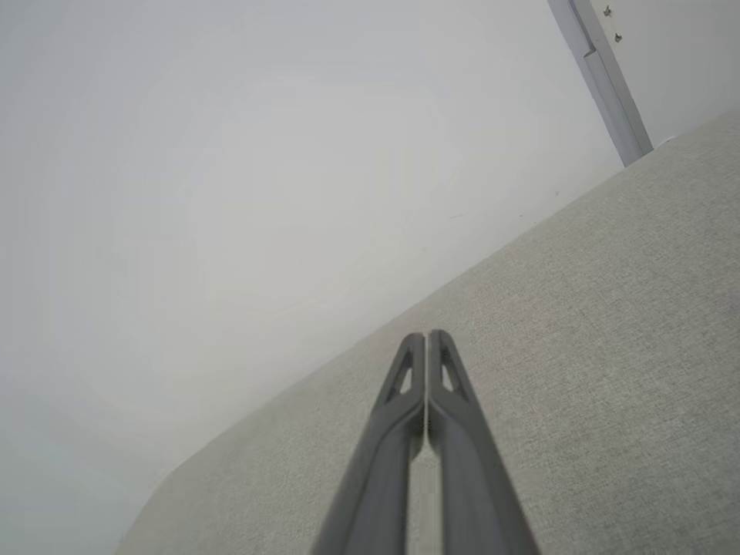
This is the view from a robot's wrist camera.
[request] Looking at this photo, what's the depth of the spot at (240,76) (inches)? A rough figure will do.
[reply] Its depth is about 21 in.
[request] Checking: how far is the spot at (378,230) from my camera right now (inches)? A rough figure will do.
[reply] Looks like 24 in.
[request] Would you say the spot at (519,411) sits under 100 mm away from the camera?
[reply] No
